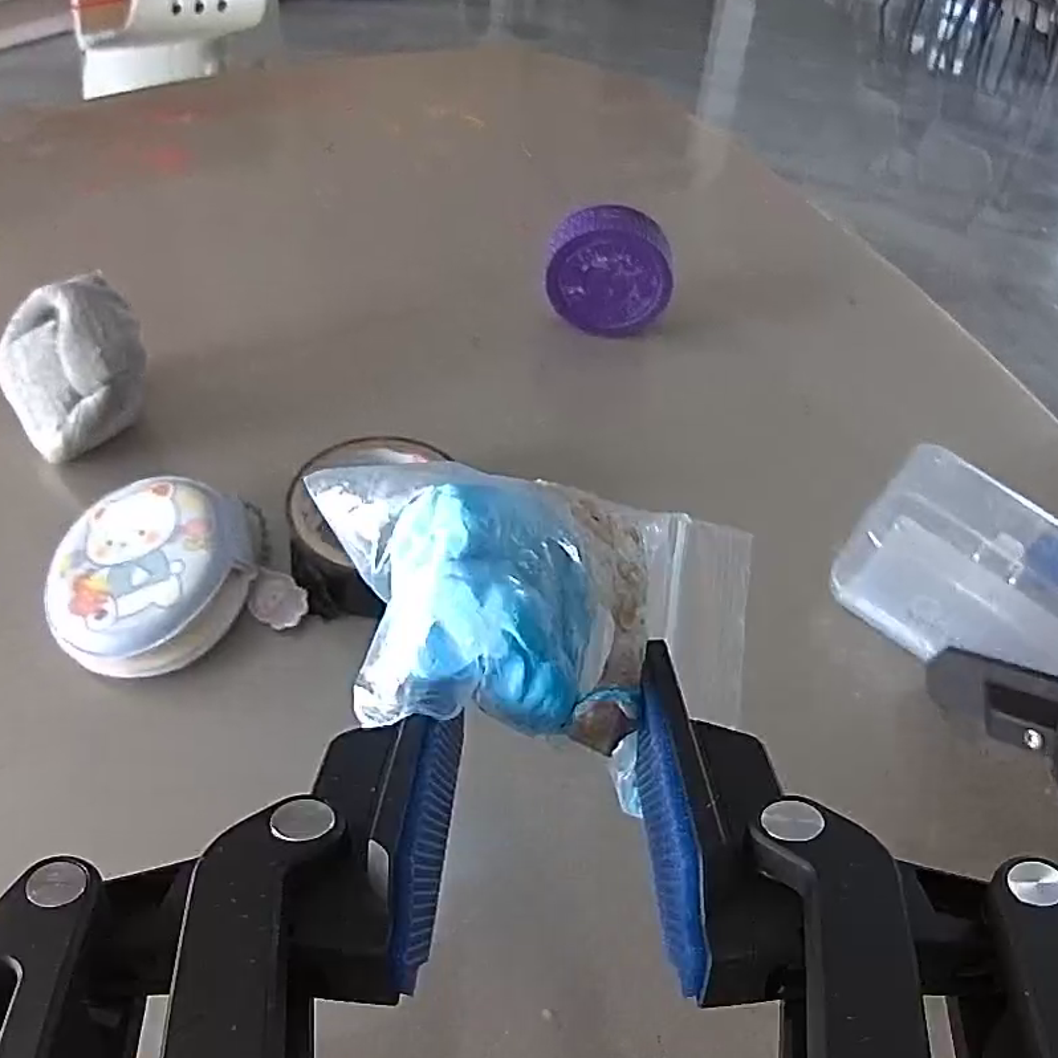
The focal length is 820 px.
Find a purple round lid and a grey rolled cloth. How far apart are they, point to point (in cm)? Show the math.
Purple round lid: pixel (611, 275), depth ~ 28.2 cm
Grey rolled cloth: pixel (72, 367), depth ~ 20.6 cm
Offset in the image plane ~ 16.5 cm
Depth offset = 28.2 - 20.6 = 7.6 cm
Straight-line distance = sqrt(offset in the image plane**2 + depth offset**2) = sqrt(16.5**2 + 7.6**2) = 18.2 cm
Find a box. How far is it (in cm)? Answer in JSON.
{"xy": [973, 564], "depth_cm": 20.2}
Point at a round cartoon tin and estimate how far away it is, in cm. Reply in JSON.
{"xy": [145, 577], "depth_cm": 18.5}
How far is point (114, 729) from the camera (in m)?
0.171
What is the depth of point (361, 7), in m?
2.277
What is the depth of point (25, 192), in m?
0.360
